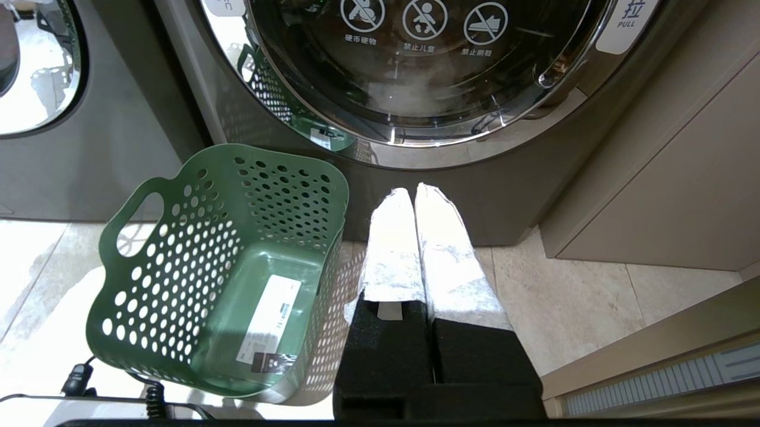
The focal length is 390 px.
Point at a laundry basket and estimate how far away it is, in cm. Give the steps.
Location: (179, 249)
Edge pixels: (191, 387), (239, 144)
Size in pixels = √((239 − 191)² + (387 − 144)²) = 248 px
Physical size ≈ 43.3 cm
Depth = focal length × physical size / size in pixels = 390 × 43.3 / 248 = 68.1 cm
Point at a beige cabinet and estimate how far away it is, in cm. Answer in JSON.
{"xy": [671, 178], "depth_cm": 63.6}
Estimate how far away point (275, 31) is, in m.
0.46
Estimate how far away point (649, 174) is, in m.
0.63
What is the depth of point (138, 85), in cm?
56.8
